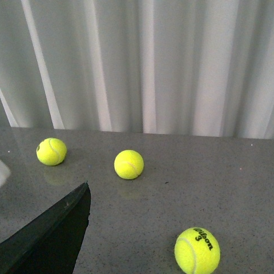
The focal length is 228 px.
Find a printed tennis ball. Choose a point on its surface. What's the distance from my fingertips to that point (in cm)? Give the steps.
Where the fingertips would meet: pixel (180, 190), depth ≈ 10.0 cm
Printed tennis ball: pixel (197, 250), depth ≈ 30.4 cm
Ahead = object depth - fingertip depth = 30.4 - 10.0 = 20.4 cm
Right of the fingertips ≈ 3.8 cm
Down from the fingertips ≈ 12.6 cm
Straight-line distance = √(ahead² + right² + down²) = √(20.4² + 3.8² + 12.6²) = 24.3 cm
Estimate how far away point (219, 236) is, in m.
0.401
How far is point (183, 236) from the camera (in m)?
0.327
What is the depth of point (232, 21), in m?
0.555
